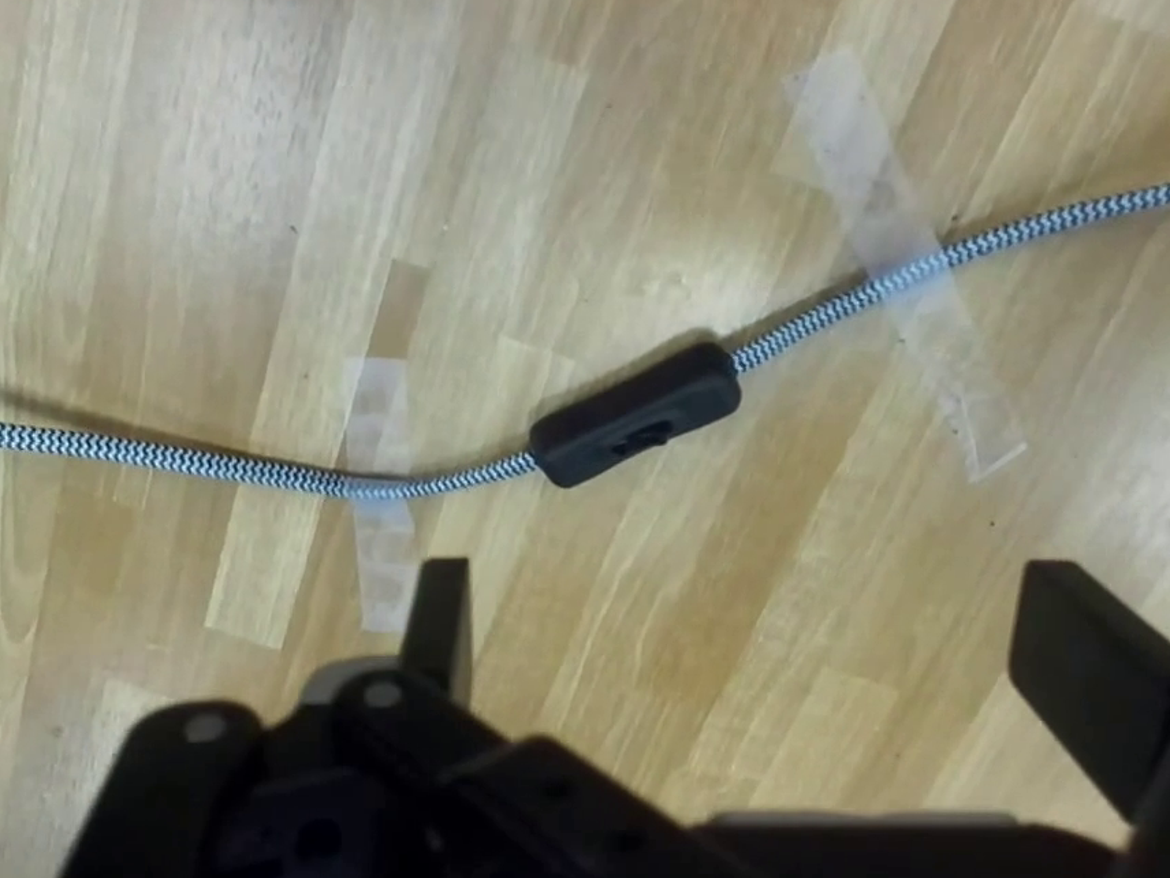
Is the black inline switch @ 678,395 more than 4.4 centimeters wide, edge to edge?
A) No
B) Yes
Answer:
A) No
